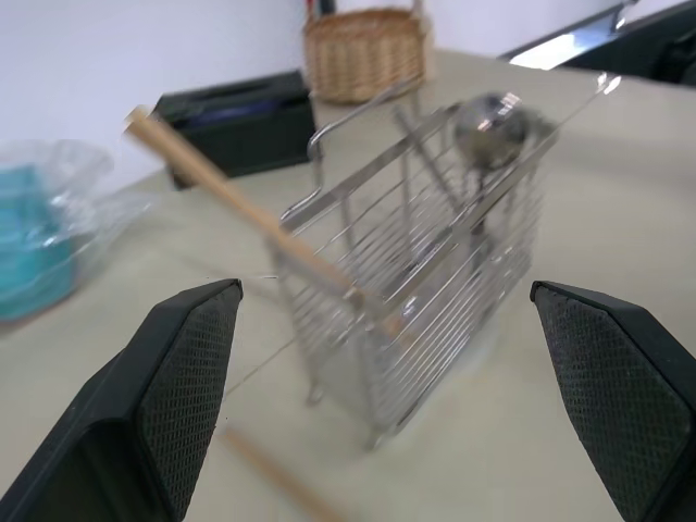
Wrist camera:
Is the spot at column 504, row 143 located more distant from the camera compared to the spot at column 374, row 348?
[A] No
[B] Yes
[B] Yes
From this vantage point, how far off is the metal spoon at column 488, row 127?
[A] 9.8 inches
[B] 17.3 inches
[A] 9.8 inches
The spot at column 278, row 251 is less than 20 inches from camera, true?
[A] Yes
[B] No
[A] Yes
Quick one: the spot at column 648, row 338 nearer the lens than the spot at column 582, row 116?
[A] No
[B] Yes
[B] Yes
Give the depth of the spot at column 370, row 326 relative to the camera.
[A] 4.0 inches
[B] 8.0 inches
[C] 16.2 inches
[B] 8.0 inches
